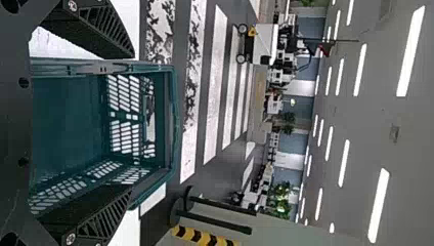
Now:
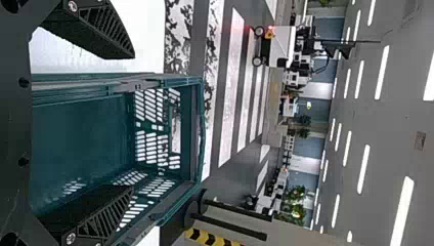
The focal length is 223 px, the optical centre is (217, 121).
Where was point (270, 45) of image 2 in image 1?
[254, 43]
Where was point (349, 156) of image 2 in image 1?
[331, 151]
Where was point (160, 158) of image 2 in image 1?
[135, 147]
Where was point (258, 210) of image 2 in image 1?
[244, 206]
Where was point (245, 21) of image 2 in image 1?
[228, 18]
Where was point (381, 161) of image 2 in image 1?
[360, 155]
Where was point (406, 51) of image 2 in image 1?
[382, 50]
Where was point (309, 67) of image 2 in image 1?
[292, 64]
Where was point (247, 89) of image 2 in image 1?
[231, 86]
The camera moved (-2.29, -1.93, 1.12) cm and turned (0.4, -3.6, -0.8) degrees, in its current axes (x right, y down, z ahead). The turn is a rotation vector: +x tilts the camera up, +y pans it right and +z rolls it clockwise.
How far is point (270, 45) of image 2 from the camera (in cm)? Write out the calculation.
Same point in image 1: (254, 43)
Lens distortion: small
With the camera's turn undone = (254, 43) rotated by (-0.4, 3.6, 0.8) degrees = (270, 44)
Shift in y = 44 - 45 = -1 px, too small to triangulate
Estimated depth ≈ 407.5 cm
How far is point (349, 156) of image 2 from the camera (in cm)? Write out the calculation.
Same point in image 1: (331, 151)
Lens distortion: small
With the camera's turn undone = (331, 151) rotated by (-0.4, 3.6, 0.8) degrees = (349, 155)
Shift in y = 155 - 156 = -1 px, too small to triangulate
Estimated depth ≈ 708.8 cm
